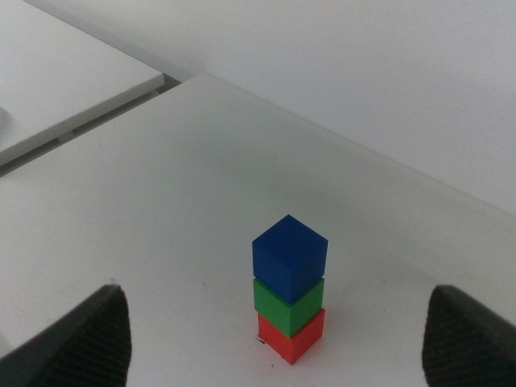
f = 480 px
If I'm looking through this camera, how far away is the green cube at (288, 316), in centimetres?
44.8 cm, roughly.
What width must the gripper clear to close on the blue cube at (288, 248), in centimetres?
The blue cube at (288, 248): about 6.6 cm.
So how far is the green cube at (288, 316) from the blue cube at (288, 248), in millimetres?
Roughly 70 mm in a straight line.
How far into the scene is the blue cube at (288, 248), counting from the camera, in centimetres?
42.1 cm or so.
